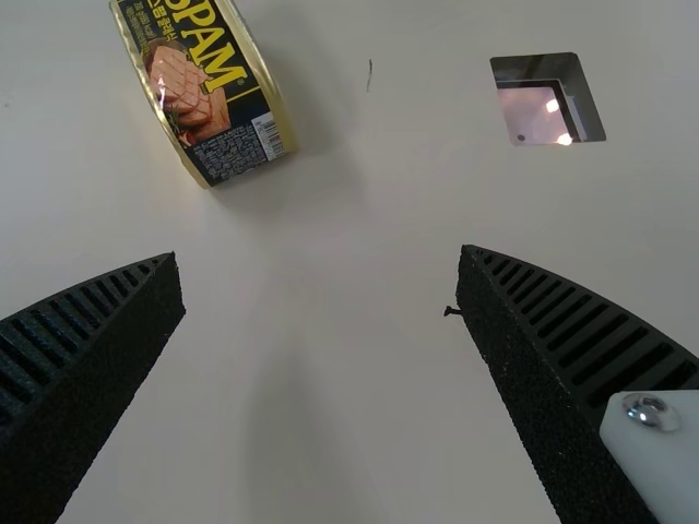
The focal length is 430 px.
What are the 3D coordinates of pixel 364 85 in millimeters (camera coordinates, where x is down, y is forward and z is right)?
(-97, 237, 8)

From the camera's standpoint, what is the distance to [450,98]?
9.15 inches

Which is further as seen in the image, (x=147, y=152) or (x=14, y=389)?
(x=147, y=152)

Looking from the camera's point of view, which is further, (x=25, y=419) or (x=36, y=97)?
(x=36, y=97)

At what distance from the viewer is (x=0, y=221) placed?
0.21 metres

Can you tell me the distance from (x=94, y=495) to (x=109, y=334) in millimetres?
128

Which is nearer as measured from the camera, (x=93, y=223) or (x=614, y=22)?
(x=93, y=223)

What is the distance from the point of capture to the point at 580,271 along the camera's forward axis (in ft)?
0.65

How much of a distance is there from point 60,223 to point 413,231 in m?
0.18

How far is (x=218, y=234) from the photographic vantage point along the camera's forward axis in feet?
0.69

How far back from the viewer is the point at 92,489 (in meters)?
0.17

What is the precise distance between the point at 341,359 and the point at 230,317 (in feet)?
0.18

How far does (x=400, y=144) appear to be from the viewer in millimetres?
223

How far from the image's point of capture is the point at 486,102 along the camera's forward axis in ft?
0.76

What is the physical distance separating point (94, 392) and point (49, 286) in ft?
0.51

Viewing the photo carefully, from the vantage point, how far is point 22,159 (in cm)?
22.7

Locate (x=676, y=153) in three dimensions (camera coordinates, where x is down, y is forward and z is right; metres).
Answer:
(-0.056, 0.219, 0.169)

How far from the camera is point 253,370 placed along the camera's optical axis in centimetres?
18.7

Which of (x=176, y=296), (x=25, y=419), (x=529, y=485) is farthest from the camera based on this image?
(x=529, y=485)

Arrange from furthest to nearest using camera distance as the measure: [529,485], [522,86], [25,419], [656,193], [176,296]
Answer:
[522,86] → [656,193] → [529,485] → [176,296] → [25,419]

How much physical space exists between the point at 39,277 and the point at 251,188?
0.360 ft

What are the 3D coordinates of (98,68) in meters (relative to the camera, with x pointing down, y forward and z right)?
(-0.112, 0.247, -0.146)

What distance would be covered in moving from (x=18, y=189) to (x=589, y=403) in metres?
0.27
